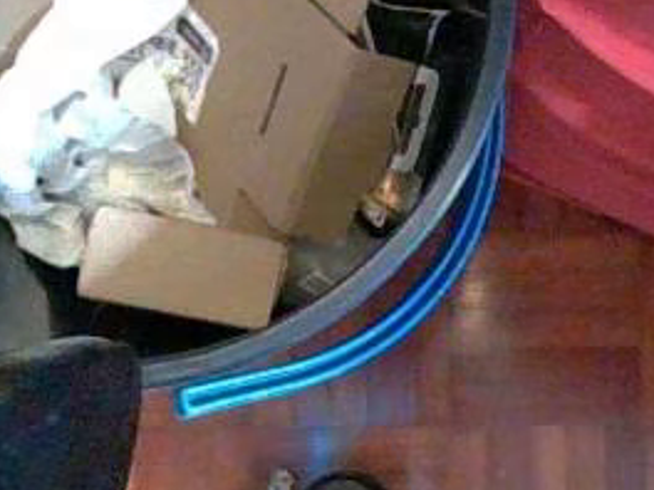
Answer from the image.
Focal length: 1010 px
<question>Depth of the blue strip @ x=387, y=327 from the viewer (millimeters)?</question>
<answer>437 millimeters.</answer>
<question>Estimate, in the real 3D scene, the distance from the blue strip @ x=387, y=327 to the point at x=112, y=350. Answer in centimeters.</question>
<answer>34 centimeters.</answer>
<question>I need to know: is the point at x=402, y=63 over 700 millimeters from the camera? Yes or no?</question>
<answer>No.</answer>
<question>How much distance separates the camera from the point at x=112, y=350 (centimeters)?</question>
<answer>10 centimeters.</answer>
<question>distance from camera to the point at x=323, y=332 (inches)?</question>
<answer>15 inches.</answer>
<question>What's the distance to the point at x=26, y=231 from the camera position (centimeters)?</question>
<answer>51 centimeters.</answer>
